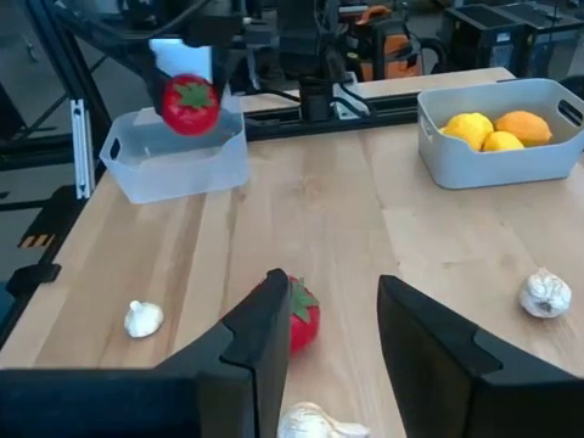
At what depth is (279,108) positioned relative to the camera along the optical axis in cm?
71.0

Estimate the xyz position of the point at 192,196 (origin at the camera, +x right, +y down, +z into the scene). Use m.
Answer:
(-0.142, -0.032, 0.572)

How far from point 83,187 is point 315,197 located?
35.7 cm

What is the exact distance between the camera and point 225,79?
17.51 inches

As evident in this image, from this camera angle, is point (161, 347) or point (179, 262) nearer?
point (161, 347)

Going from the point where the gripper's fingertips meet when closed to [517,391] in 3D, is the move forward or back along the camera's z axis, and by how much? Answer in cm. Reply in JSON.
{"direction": "back", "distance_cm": 5.9}

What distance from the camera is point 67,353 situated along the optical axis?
15.47 inches

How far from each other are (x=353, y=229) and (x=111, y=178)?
404mm

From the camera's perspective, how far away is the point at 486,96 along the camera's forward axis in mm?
560

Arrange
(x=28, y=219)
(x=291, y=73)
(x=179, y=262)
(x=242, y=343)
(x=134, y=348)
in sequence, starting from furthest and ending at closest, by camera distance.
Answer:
(x=28, y=219), (x=291, y=73), (x=179, y=262), (x=134, y=348), (x=242, y=343)

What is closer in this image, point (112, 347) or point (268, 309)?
point (268, 309)

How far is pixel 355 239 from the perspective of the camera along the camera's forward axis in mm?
466

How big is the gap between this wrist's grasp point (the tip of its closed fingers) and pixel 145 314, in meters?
0.33

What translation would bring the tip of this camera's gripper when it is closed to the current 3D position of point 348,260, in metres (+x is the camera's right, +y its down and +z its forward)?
(0.050, 0.028, 0.333)

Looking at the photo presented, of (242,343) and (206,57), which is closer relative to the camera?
(242,343)

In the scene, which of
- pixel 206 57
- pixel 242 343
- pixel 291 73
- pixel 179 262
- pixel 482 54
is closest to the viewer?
pixel 242 343

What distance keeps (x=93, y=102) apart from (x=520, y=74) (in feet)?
6.85

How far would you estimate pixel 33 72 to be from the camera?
3671mm

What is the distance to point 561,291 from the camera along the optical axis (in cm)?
33.6

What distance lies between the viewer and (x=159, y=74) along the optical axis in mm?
412

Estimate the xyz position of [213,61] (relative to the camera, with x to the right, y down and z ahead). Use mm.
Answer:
(-88, -176, 443)

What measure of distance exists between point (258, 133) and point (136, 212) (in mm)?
237

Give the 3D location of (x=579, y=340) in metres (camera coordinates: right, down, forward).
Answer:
(0.253, 0.106, 0.336)

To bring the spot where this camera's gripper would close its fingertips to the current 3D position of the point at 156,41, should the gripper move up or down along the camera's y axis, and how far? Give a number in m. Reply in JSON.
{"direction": "up", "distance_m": 0.194}

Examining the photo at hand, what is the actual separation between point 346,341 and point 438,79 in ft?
1.98

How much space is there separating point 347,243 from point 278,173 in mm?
182

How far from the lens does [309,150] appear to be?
0.63 m
